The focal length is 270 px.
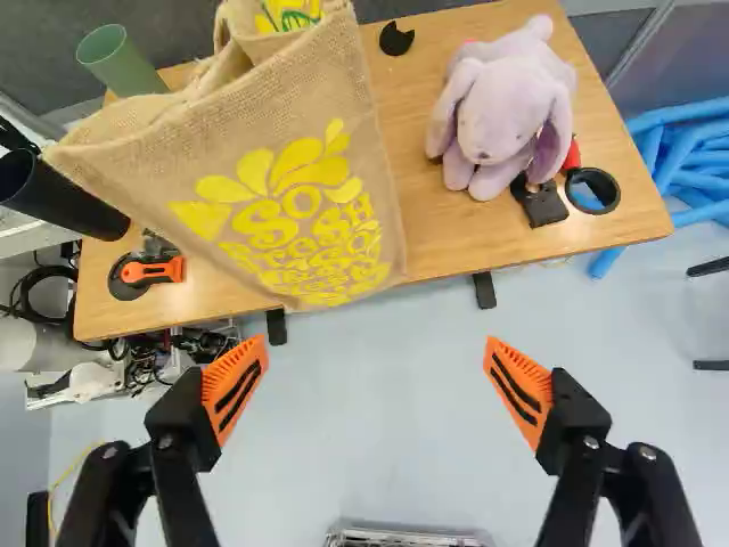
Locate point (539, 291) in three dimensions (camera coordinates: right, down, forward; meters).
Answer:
(0.687, 0.027, 1.127)

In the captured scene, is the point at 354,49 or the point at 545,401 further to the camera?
the point at 354,49

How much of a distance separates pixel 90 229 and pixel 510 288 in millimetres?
1270

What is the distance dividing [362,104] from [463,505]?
4.048ft

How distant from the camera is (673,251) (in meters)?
1.13

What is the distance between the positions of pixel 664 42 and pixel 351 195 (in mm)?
1305

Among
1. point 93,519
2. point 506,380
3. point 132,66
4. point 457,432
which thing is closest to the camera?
point 93,519

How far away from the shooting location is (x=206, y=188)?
0.18 meters

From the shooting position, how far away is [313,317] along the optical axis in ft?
3.82

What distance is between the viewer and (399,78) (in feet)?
1.83

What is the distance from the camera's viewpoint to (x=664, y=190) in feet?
3.32

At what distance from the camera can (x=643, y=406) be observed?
39.06 inches

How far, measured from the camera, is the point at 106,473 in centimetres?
9.1

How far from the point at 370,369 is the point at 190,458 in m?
1.03

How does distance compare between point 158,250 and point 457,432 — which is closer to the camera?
point 158,250

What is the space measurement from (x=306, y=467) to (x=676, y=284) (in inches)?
65.58

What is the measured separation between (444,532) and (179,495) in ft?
3.96

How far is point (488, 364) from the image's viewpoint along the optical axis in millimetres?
175

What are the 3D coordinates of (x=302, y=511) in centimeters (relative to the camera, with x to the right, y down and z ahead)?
(-26.6, 83.2, 98.4)

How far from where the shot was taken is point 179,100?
0.643 feet

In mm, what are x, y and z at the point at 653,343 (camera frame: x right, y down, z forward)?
(1100, 232, 1044)

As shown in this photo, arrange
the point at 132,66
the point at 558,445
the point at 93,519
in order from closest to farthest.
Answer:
1. the point at 93,519
2. the point at 558,445
3. the point at 132,66

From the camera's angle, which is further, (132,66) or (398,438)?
(398,438)
